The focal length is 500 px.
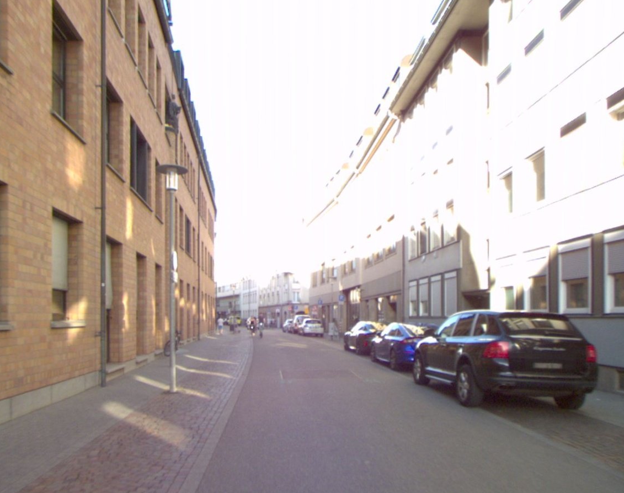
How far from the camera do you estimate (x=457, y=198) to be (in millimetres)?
18679

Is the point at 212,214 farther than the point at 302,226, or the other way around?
the point at 302,226

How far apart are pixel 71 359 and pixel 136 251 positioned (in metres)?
5.73

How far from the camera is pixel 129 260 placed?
1380 cm

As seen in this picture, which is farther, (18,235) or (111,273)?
(111,273)

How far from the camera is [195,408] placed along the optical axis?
28.7 feet

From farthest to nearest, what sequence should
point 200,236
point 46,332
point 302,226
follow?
1. point 302,226
2. point 200,236
3. point 46,332

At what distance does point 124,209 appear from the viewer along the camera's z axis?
13.3m

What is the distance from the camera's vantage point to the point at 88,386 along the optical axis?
9995 mm

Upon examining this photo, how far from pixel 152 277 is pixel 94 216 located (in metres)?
6.08

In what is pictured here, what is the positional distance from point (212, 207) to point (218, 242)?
676 centimetres

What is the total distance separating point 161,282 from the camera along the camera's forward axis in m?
18.8

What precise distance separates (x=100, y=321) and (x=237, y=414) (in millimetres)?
4340

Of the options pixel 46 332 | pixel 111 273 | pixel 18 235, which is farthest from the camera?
pixel 111 273

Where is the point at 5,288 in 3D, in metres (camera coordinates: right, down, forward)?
(-4.51, 0.62, 7.05)

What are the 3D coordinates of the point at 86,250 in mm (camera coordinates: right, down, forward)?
(-4777, 114, 10333)

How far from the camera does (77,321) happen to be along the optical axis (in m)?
9.86

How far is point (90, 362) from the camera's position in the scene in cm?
1015

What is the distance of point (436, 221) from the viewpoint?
21.4m

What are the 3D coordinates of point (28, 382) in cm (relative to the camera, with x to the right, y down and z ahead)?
(-454, 215, 750)

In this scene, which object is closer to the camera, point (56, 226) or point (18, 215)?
point (18, 215)

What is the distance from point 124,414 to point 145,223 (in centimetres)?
864

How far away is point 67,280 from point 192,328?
19511mm
